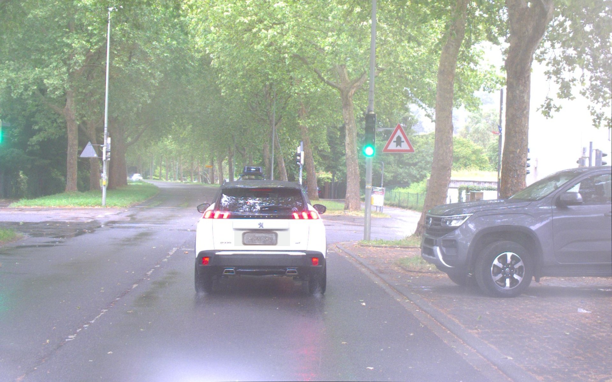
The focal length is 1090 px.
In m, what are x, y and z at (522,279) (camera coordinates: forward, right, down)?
(14.56, 2.92, 1.23)

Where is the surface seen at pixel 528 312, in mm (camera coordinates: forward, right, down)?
(13177, 2708, 1509)

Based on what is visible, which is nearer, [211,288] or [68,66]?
[211,288]

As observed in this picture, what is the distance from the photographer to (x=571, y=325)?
39.5 feet

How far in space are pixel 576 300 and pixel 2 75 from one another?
43.9m

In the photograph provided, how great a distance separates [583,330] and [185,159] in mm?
5342

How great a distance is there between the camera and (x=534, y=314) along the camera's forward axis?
1285 cm

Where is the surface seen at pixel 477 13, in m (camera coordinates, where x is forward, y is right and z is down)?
(28.96, 4.59, -4.59)

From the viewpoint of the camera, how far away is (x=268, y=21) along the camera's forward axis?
154ft

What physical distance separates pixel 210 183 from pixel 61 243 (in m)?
11.7

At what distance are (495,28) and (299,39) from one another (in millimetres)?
11939

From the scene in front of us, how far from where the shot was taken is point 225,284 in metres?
13.8

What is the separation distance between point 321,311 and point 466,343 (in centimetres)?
361

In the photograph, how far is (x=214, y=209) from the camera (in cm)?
1441

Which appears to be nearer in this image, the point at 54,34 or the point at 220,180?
the point at 220,180

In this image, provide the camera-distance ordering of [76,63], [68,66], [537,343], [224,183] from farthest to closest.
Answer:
[76,63], [68,66], [224,183], [537,343]

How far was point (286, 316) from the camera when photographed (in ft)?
40.1

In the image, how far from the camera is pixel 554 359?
9574 millimetres

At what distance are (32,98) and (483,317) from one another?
57.3m

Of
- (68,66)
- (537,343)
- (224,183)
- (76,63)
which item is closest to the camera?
(537,343)

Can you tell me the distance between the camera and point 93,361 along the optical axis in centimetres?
923

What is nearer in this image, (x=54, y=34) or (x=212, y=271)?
(x=212, y=271)

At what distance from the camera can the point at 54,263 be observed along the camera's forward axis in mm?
19054
